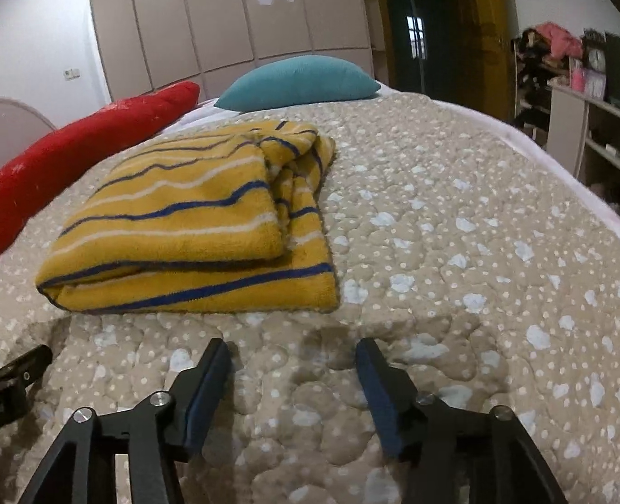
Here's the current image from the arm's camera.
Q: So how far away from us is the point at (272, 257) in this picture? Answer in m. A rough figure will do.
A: 0.13 metres
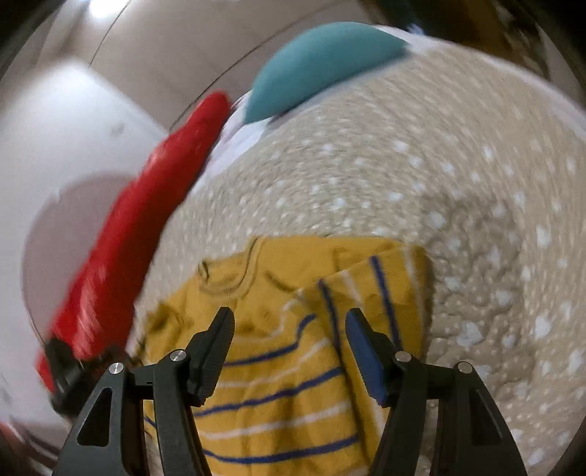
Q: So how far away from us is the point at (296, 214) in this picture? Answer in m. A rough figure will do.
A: 0.27 metres
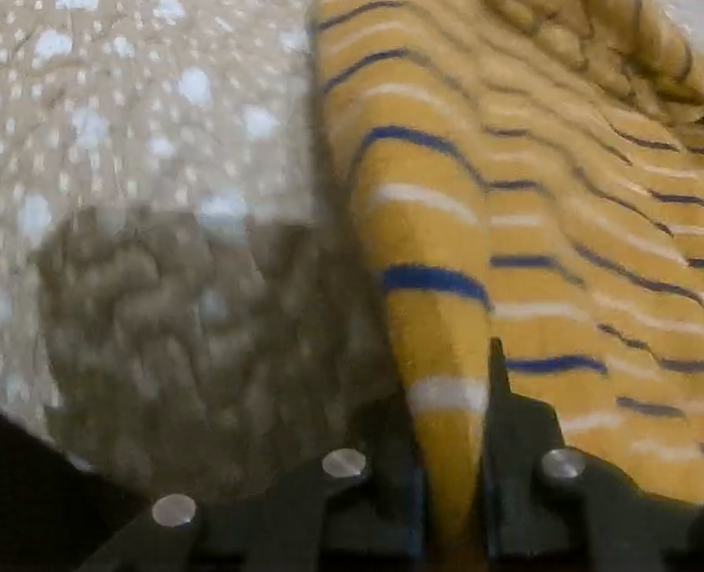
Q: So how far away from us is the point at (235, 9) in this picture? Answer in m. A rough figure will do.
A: 0.20 metres
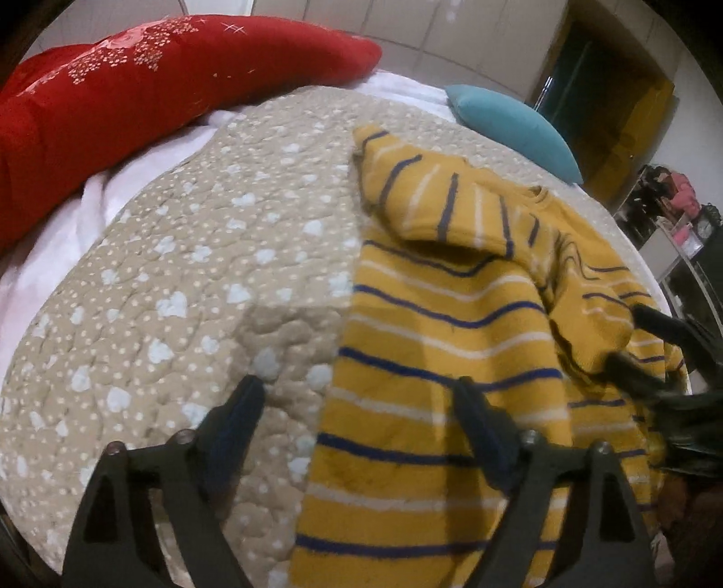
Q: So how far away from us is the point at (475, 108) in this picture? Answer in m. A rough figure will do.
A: 0.53 metres
